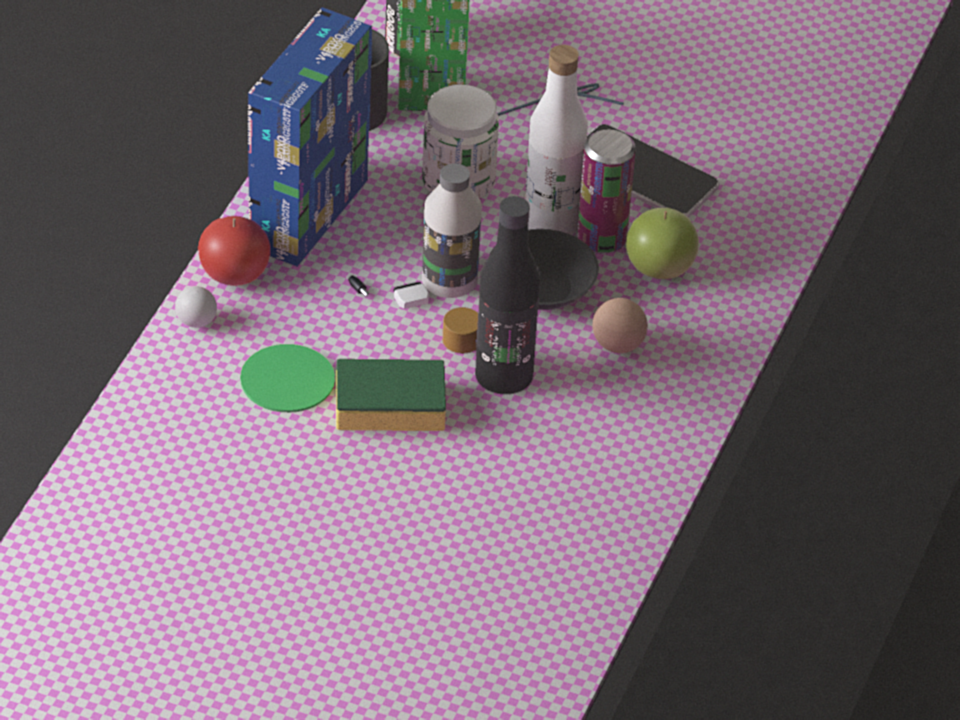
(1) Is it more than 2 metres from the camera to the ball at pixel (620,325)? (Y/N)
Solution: Y
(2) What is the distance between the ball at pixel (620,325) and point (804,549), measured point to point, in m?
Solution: 0.31 metres
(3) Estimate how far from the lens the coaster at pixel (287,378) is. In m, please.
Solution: 4.24 metres
